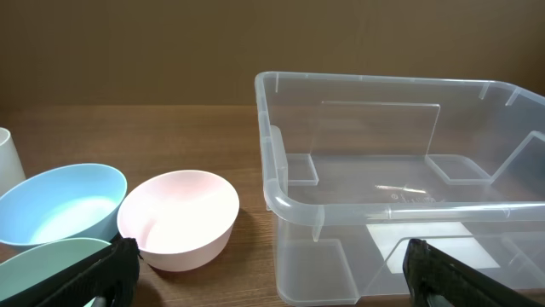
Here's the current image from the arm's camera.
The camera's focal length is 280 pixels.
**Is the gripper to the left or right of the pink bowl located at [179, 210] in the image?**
Right

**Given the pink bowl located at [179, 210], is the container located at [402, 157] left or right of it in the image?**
Right

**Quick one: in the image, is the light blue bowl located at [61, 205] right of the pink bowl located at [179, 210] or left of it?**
Left

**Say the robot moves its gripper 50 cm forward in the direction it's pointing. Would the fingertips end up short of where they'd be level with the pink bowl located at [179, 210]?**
No

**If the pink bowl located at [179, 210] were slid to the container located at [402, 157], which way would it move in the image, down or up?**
Up

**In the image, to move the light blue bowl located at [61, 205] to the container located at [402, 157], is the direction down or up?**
Up

